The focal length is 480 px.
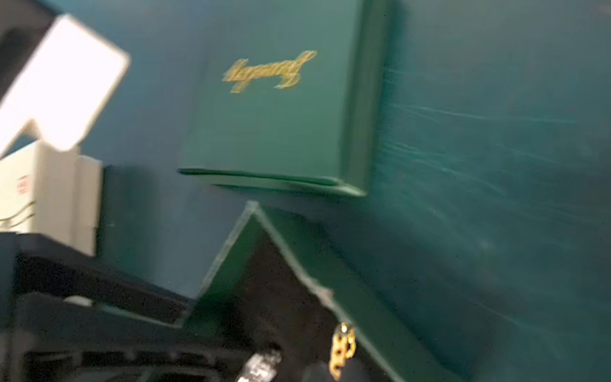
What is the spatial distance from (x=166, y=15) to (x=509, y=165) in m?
0.21

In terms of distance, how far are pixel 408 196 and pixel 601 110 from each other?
0.07m

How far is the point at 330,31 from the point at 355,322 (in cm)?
10.4

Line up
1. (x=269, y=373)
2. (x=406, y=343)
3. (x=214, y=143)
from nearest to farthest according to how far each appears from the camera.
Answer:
(x=406, y=343), (x=269, y=373), (x=214, y=143)

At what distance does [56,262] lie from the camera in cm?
17.6

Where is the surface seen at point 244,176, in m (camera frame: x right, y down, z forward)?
(-0.024, -0.007, 0.196)

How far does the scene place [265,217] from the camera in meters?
0.17

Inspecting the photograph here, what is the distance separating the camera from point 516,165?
156 mm

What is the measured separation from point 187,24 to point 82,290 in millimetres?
148

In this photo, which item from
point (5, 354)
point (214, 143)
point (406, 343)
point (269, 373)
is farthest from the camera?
point (214, 143)

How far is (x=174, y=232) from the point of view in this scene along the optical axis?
0.23 metres

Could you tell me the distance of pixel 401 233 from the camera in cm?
17.3

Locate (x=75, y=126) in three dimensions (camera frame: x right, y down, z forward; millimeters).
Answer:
(-64, -17, 135)

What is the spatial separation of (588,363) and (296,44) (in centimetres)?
14.2

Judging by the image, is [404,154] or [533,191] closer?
[533,191]

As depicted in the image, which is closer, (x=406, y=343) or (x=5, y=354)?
(x=5, y=354)

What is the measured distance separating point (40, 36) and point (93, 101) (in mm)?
20

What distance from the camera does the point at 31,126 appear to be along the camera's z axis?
0.436 ft

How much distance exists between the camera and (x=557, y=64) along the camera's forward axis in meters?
0.15

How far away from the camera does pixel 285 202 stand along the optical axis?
20.5 centimetres

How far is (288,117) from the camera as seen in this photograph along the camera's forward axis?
0.19m

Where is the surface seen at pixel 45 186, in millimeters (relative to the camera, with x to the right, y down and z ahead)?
(-129, -3, 244)

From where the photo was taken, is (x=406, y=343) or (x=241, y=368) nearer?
(x=406, y=343)
